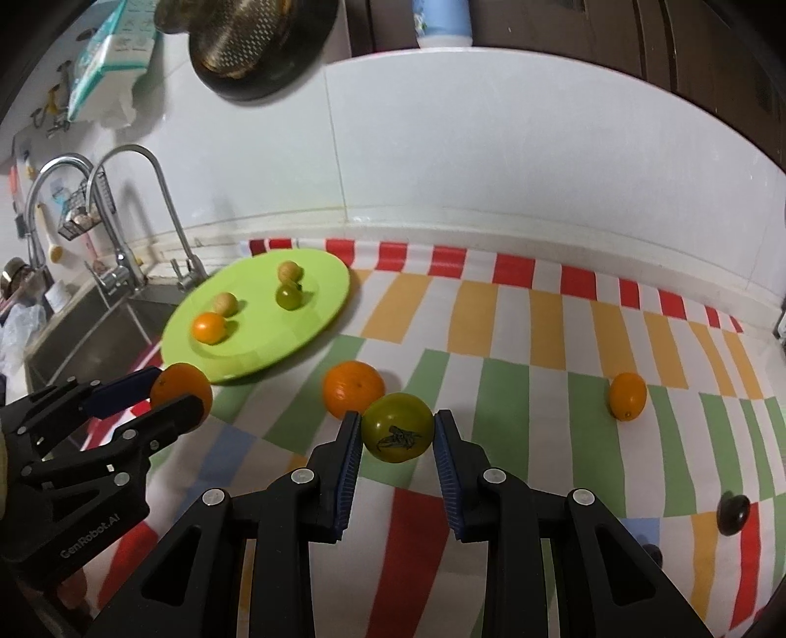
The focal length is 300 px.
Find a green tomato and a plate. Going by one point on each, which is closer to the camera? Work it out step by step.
Green tomato: pixel (397, 427), depth ≈ 10.8 cm
Plate: pixel (324, 295), depth ≈ 28.9 cm
Comparison: 10.8 < 28.9
Closer to the camera: green tomato
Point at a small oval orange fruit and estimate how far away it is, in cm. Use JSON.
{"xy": [628, 395], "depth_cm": 15.9}
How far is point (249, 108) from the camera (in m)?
0.267
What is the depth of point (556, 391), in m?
0.197
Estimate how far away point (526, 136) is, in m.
0.229
